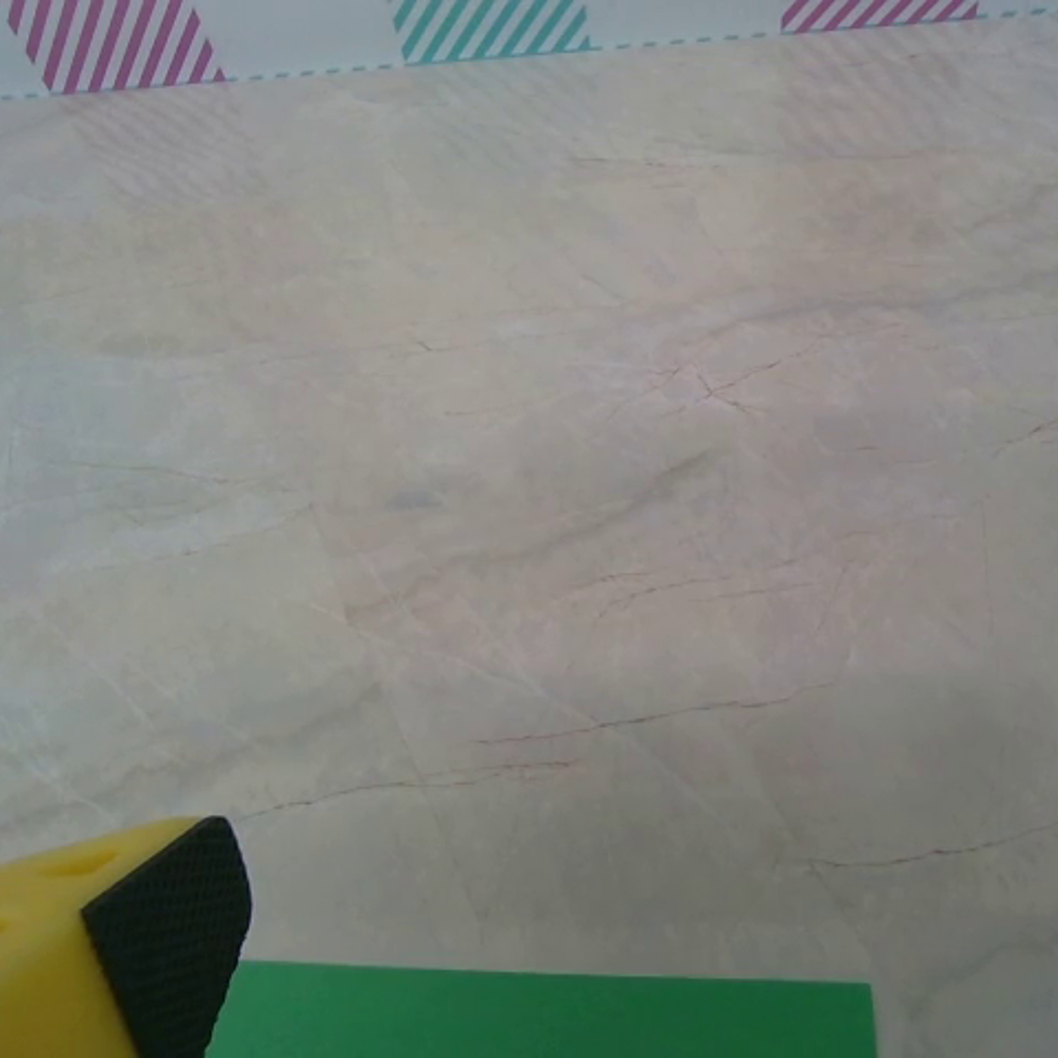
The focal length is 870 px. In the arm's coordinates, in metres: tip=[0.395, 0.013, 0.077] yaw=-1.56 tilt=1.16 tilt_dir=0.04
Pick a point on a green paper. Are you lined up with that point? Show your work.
Green paper: pixel (287, 1008)
Where the gripper would land if lowered straight down: (692, 1001)
Offset right in the image: about -0.070 m
Offset up in the image: about 0.000 m
Image right, in the arm's axes = (cos(yaw), sin(yaw)) = (cos(-1.56), sin(-1.56)) = (0.011, -1.000)
Image up, in the arm's axes = (-sin(yaw), cos(yaw)) = (1.000, 0.011)
Move = offset right * image right + offset up * image up = -0.070 * (0.011, -1.000) + 0.000 * (1.000, 0.011) = (-0.001, 0.070) m
Target = tip + move = (0.395, 0.013) + (-0.001, 0.070) = (0.394, 0.083) m
Length of the move = sqrt((-0.001)^2 + 0.070^2) = 0.070 m
Lined up (within 0.02 m)? 0.070 >= 0.02, so no
